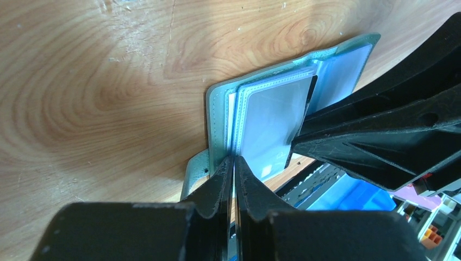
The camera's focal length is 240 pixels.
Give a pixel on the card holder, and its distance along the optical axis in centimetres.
<217, 109>, 12 centimeters
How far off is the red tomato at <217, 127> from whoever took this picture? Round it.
I can't see the red tomato here.
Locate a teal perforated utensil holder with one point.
This image doesn't seem to have a teal perforated utensil holder in it.
